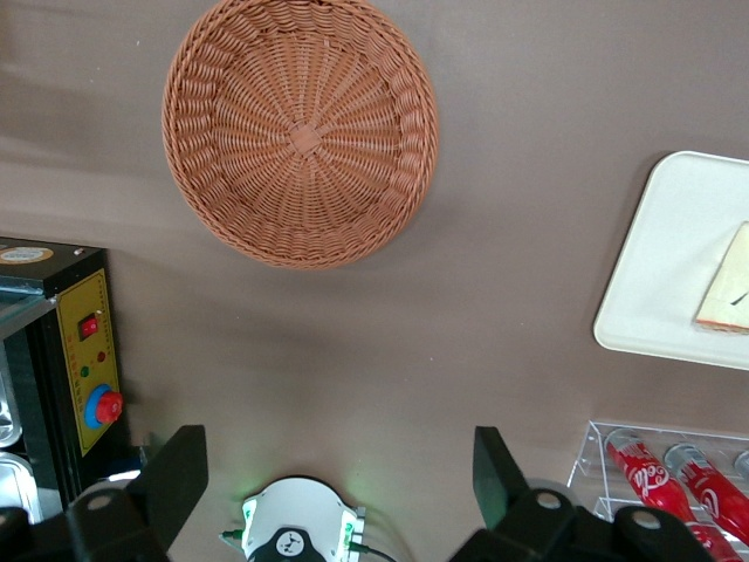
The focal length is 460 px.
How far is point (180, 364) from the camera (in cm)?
65.7
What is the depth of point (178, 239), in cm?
58.5
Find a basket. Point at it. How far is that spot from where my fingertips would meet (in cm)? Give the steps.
Where the fingertips would meet: pixel (343, 432), depth ≈ 16.3 cm
Basket: pixel (300, 116), depth ≈ 51.8 cm
Ahead = object depth − fingertip depth = 51.8 − 16.3 = 35.5 cm
Right of the fingertips ≈ -7.6 cm
Down from the fingertips ≈ -24.7 cm
Straight-line distance = √(ahead² + right² + down²) = √(35.5² + (-7.6)² + (-24.7)²) = 43.9 cm
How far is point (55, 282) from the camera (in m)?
0.50
